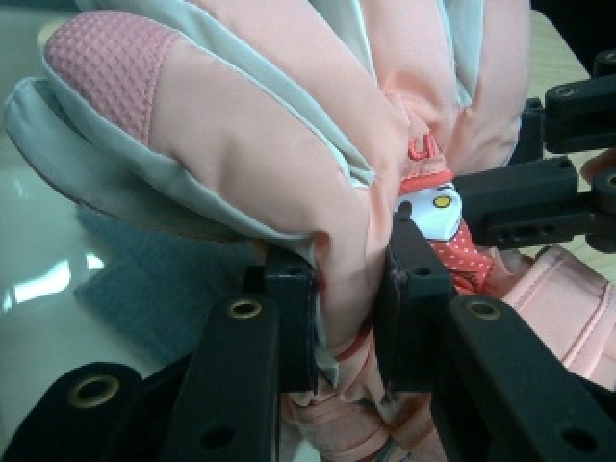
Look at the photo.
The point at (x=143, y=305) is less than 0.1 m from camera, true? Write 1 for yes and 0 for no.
0
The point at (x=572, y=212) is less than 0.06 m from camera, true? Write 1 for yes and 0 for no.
0
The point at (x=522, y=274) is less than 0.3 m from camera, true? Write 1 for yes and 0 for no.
1
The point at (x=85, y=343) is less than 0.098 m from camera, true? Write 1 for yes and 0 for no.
0
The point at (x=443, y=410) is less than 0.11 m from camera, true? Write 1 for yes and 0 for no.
1
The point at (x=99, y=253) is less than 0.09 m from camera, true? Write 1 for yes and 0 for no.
0
